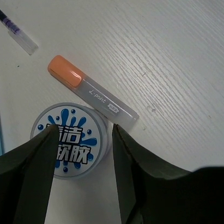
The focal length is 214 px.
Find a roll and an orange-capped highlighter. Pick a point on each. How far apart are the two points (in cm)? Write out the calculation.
Roll: pixel (72, 122), depth ≈ 17.6 cm
Orange-capped highlighter: pixel (91, 95), depth ≈ 23.5 cm
Difference across the image ≈ 2.9 cm
Depth difference = 23.5 - 17.6 = 5.9 cm
Total distance = √(difference across the image² + depth difference²) = √(2.9² + 5.9²) = 6.6 cm
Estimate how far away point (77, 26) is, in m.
0.254
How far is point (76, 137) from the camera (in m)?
0.174
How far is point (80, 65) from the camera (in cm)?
25.0
